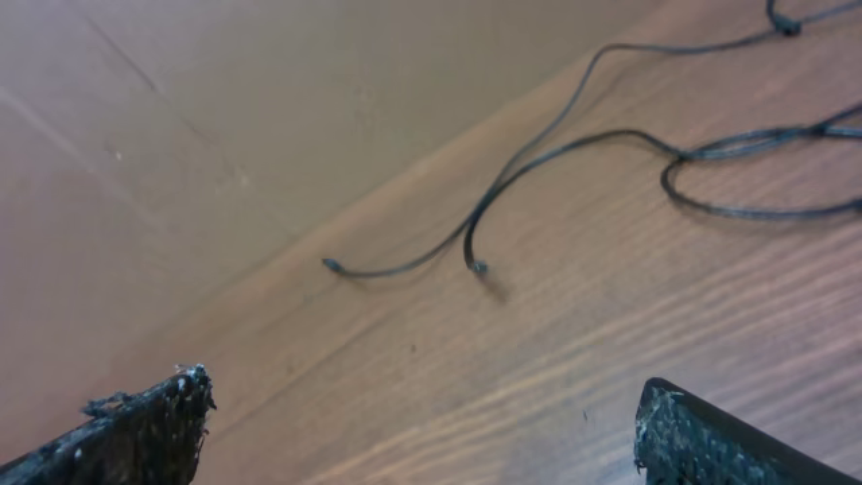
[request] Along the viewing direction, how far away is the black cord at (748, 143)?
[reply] ~300 mm
